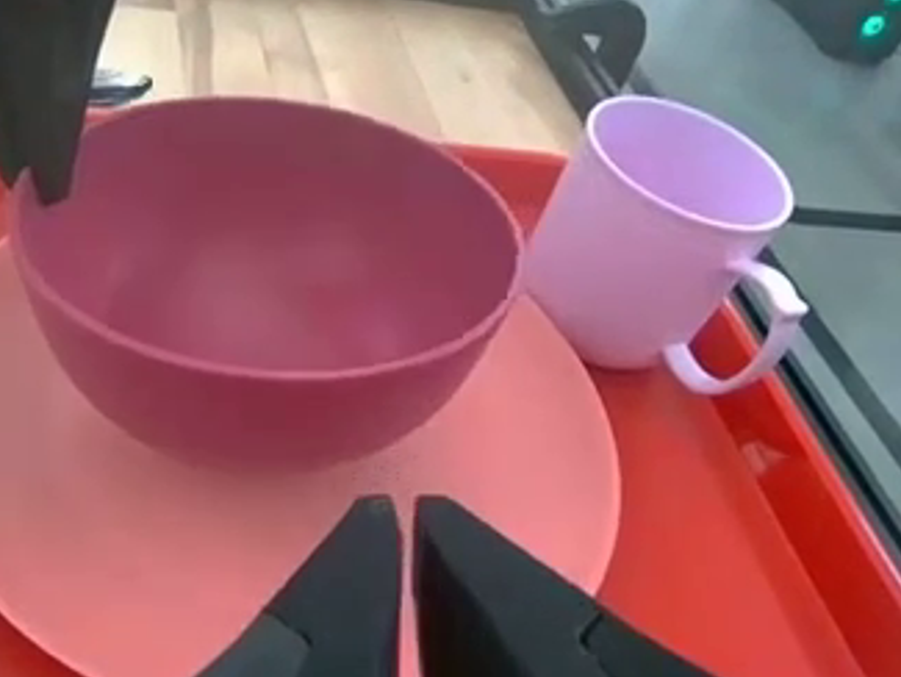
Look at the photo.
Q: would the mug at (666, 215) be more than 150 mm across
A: no
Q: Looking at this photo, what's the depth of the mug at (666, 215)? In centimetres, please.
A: Somewhere near 33.0 cm.
